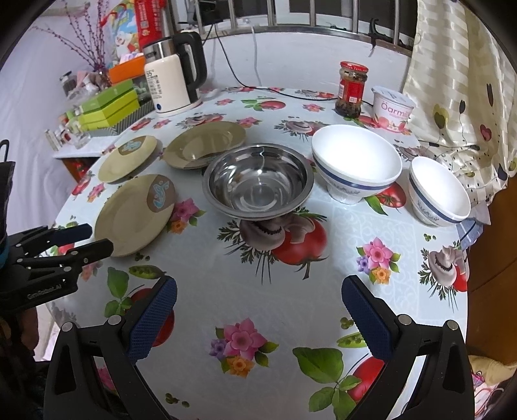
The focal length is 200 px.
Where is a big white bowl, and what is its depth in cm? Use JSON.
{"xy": [358, 163], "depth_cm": 23.6}
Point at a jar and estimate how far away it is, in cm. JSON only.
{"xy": [352, 73], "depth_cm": 30.1}
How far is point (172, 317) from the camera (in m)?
0.172
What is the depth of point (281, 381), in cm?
13.1
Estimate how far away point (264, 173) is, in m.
0.272
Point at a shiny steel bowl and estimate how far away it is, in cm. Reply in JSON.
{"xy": [262, 181], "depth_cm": 27.0}
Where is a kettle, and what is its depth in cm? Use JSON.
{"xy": [178, 61], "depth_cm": 36.1}
